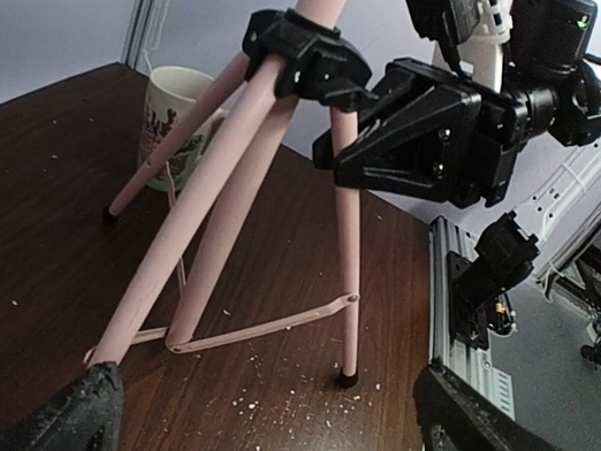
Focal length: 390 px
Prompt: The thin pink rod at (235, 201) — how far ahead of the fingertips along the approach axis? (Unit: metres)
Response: 0.120

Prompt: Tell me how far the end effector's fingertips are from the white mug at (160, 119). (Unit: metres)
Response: 0.366

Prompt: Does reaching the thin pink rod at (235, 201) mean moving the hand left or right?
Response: left

